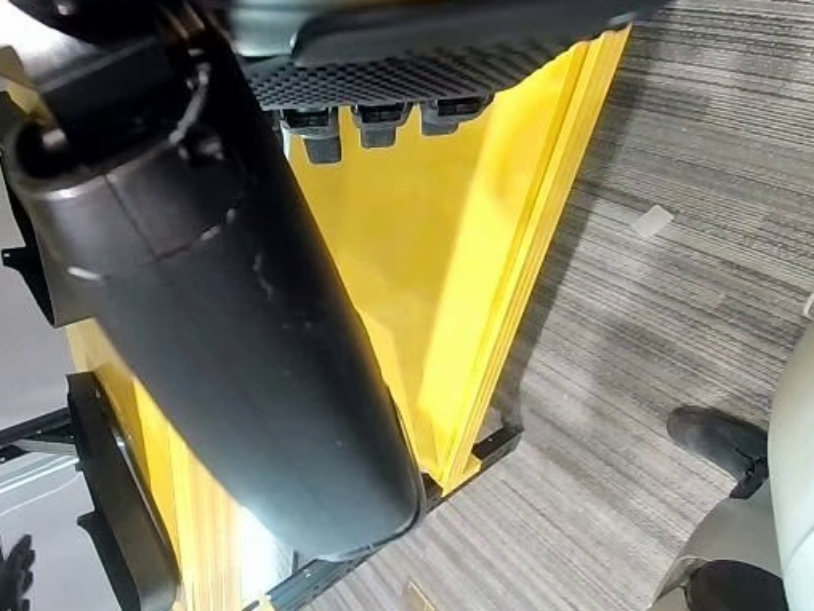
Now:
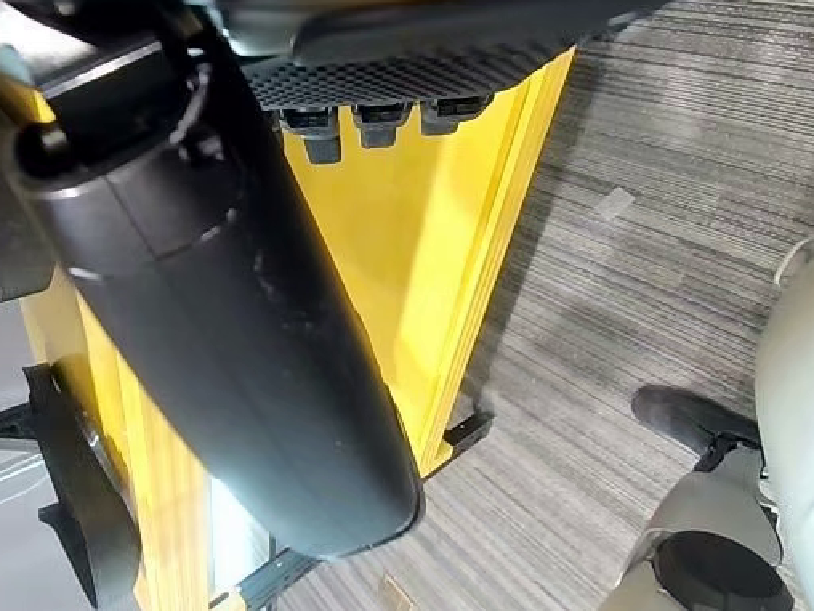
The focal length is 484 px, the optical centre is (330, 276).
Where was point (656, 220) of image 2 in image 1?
[695, 239]
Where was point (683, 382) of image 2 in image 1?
[721, 404]
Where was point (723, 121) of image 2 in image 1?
[767, 141]
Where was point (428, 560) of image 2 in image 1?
[454, 571]
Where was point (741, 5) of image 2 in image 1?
[787, 24]
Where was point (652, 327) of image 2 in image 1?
[690, 348]
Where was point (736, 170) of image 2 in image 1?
[780, 191]
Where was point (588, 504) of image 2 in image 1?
[620, 522]
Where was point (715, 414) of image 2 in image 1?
[753, 438]
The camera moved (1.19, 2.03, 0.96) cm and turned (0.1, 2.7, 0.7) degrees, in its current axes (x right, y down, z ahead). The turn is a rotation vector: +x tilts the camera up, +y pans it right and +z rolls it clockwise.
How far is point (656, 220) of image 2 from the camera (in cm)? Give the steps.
In image 1: (695, 239)
Lens distortion: small
Corrected for the turn = (695, 239) rotated by (-0.1, -2.7, -0.7) degrees = (660, 237)
Shift in y = 237 − 220 = 17 px
Pixels from centre = 237 − 276 = -39 px
Depth = (focal length × move down − pixels from centre × move ahead) ÷ shift = (484 × 2.03 − (-39) × 0.96) ÷ 17 = (982.52 − (-37.44)) ÷ 17 = 1019.96 ÷ 17 = 60.0 cm
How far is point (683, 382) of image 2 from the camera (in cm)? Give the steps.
In image 1: (721, 404)
Lens distortion: small
Corrected for the turn = (721, 404) rotated by (-0.1, -2.7, -0.7) degrees = (686, 396)
Shift in y = 396 − 382 = 14 px
Pixels from centre = 396 − 276 = 120 px
Depth = (focal length × move down − pixels from centre × move ahead) ÷ shift = (484 × 2.03 − 120 × 0.96) ÷ 14 = (982.52 − 115.2) ÷ 14 = 867.32 ÷ 14 = 62.0 cm
